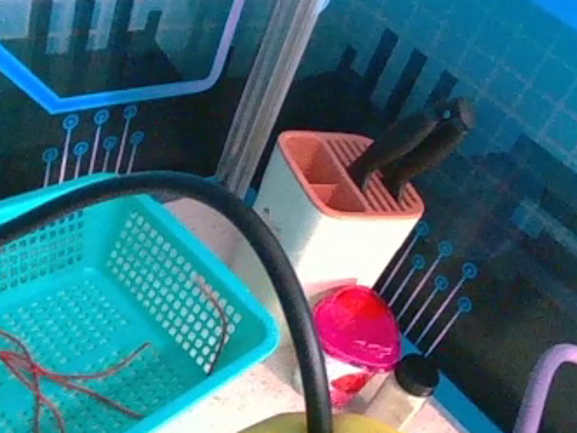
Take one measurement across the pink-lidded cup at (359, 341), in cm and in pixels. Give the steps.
True size ≈ 9.3 cm
Edges: (349, 288), (368, 382)
Size in pixels = sqrt((368 - 349)^2 + (382 - 288)^2) = 96 px
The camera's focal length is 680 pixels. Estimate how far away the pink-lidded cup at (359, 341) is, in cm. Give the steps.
Distance from the camera = focal length * true size / size in pixels = 680 * 9.3 / 96 = 65.9 cm
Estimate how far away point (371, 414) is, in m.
0.675
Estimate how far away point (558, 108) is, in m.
0.648
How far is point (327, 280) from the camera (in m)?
0.687
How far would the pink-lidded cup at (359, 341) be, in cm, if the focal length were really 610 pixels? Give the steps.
Distance from the camera = focal length * true size / size in pixels = 610 * 9.3 / 96 = 59.1 cm
